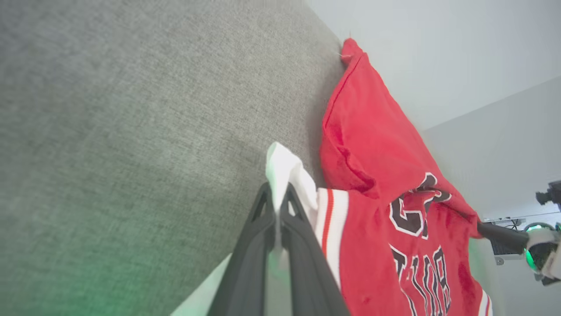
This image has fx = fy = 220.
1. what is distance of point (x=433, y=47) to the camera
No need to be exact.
19 inches
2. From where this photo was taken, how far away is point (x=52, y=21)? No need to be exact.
4 inches
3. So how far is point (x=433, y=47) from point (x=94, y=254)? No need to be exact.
25 inches
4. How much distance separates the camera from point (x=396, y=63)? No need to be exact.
20 inches
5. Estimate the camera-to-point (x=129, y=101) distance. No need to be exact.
4 inches
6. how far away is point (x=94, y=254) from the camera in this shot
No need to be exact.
3 inches
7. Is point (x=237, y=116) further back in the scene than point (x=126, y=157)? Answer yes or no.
Yes
